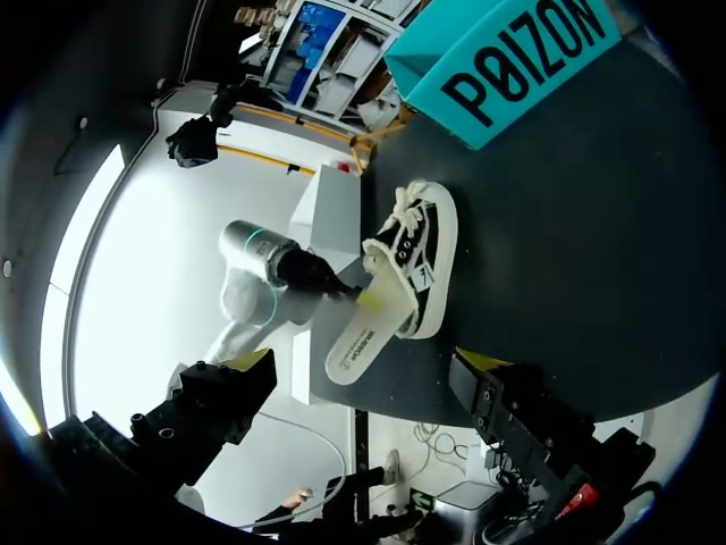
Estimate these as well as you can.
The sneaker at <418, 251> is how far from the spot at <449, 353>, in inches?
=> 6.1 in
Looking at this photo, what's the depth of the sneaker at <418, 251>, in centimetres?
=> 33.4 cm
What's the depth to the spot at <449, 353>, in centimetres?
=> 31.6 cm
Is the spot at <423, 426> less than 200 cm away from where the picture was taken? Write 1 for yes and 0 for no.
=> 1
